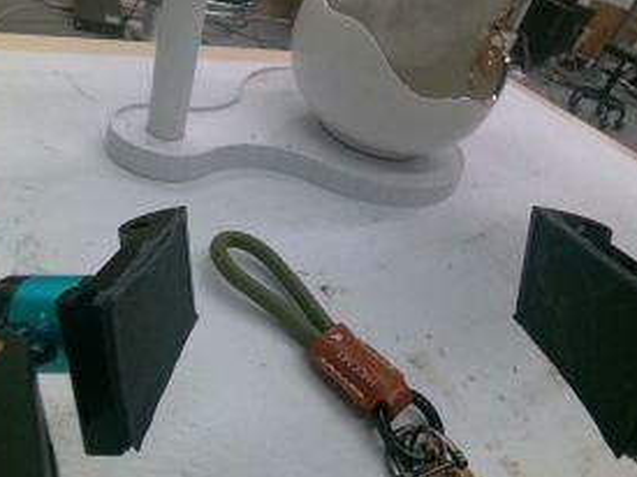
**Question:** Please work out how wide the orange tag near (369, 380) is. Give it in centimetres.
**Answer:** The orange tag near (369, 380): about 1.8 centimetres.

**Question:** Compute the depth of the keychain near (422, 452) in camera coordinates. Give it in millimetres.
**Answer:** It's about 170 millimetres away.

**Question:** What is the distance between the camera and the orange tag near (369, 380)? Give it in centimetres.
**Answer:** 17.9 centimetres.

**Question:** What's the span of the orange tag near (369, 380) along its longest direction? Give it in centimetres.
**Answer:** Estimated 3.9 centimetres.

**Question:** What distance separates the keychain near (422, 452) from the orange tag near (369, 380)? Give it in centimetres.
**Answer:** 2.9 centimetres

